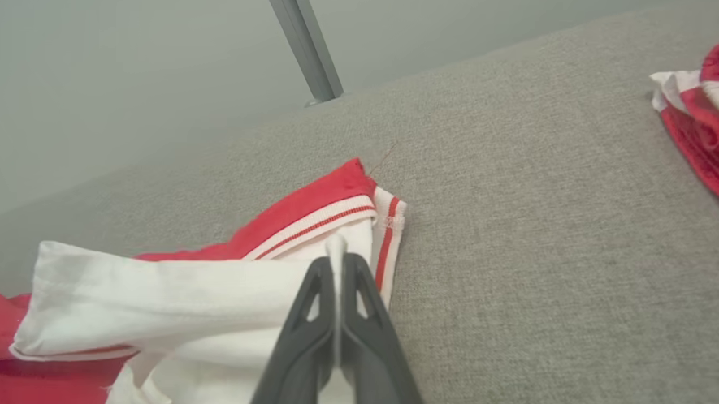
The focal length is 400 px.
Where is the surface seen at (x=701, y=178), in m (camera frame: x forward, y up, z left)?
(0.166, 0.009, -0.135)

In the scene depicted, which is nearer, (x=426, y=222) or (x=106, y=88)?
(x=426, y=222)

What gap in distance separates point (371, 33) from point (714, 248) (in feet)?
1.83

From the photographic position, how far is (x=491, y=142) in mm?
231

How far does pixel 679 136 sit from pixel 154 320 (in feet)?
0.74

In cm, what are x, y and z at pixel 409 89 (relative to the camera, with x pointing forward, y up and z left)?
(33.8, 9.1, -4.0)

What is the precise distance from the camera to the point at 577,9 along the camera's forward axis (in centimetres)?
57.2

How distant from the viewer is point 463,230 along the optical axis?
0.19 m

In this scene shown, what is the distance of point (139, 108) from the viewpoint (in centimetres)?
75.5

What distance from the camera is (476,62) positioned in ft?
1.11

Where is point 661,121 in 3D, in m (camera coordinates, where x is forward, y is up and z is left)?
(0.200, 0.038, -0.142)

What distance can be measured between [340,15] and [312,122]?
343 mm

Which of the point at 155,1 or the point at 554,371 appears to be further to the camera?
the point at 155,1

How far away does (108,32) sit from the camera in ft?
2.19

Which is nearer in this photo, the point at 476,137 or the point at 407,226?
the point at 407,226

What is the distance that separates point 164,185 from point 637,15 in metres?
0.39

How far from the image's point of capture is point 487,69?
0.32 metres

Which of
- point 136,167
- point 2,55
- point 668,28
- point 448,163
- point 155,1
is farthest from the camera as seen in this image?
point 2,55

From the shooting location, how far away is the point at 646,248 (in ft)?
0.50

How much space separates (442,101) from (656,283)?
18.5 cm

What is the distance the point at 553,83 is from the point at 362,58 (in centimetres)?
43.0

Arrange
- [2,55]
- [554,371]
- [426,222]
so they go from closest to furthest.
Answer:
[554,371] → [426,222] → [2,55]

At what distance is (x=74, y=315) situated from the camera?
13.1 cm
